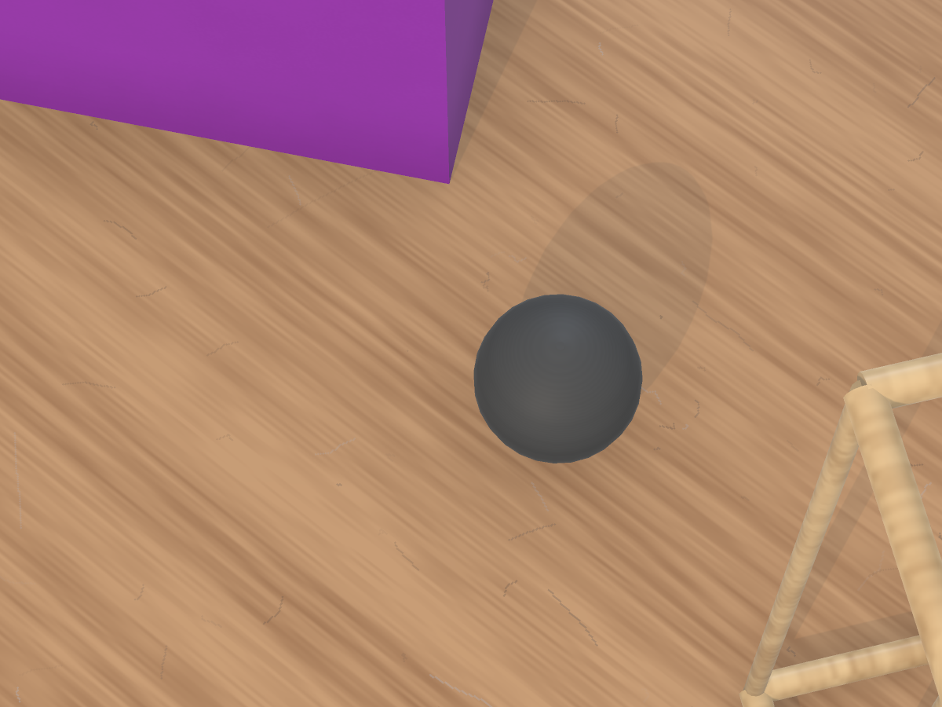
### depth of the ball at x=557, y=379
In centimeters, please. Answer in JSON.
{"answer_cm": 58.3}

### Quick one: depth of pixel x=525, y=427 (centimeters)? Answer in JSON.
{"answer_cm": 58.8}

### How far apart, point to point, are pixel x=105, y=35 and the ball at x=557, y=379 (centimeters)? Answer in JSON.
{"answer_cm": 13.8}

### How far is pixel x=545, y=296 from me, looking through this camera (centimeters)? Answer in JSON.
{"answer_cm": 59.8}

### Estimate the camera's range to pixel x=103, y=412. In centimeters, please. Answer in JSON.
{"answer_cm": 62.1}

### How far from the camera would you say pixel x=892, y=249 is (centimeters)? Answer in JSON.
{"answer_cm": 63.7}

### Find the depth of pixel x=575, y=369. In centimeters, please. Answer in JSON.
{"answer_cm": 58.3}

